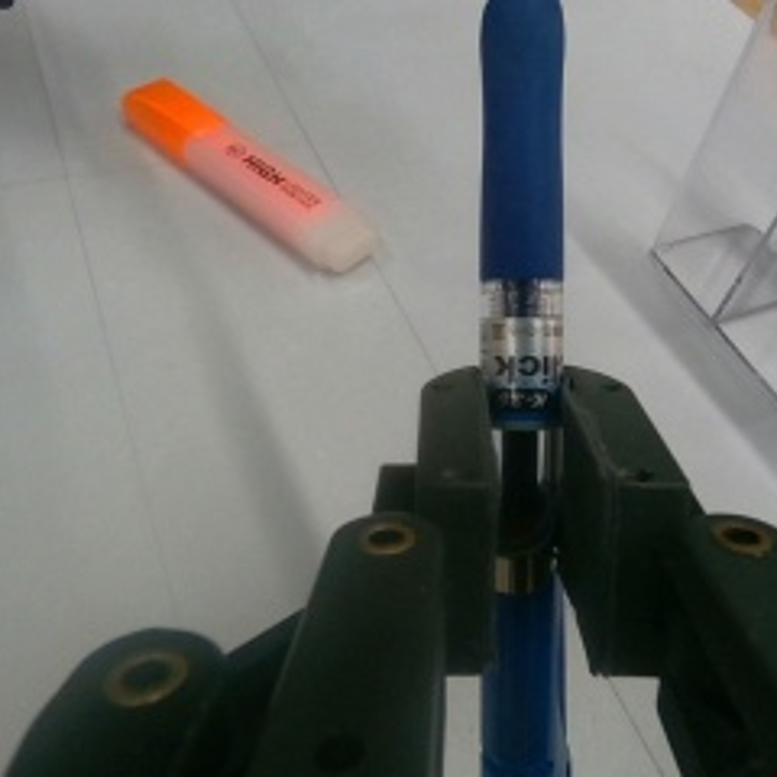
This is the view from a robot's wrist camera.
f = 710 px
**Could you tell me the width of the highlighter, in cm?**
2.4 cm.

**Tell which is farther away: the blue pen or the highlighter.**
The highlighter.

